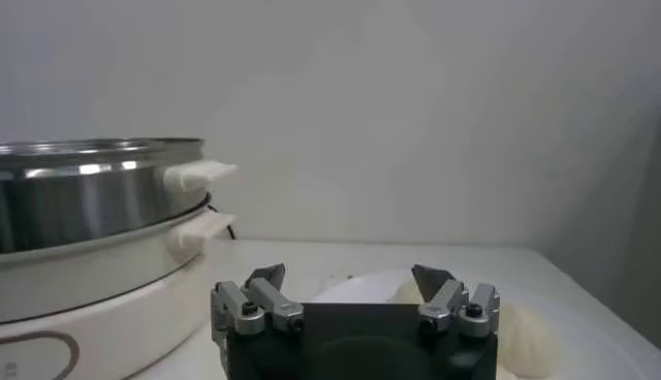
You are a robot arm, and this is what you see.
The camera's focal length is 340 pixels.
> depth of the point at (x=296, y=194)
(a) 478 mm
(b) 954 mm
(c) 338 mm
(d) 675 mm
d
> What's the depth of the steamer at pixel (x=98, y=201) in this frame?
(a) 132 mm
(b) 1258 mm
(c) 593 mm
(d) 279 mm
d
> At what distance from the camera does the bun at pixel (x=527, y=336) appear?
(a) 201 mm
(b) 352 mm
b
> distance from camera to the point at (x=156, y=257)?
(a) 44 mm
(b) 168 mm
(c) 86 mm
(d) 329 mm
d
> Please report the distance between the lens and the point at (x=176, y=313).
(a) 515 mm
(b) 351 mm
b
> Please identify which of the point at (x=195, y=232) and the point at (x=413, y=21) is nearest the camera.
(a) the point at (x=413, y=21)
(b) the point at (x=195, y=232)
b
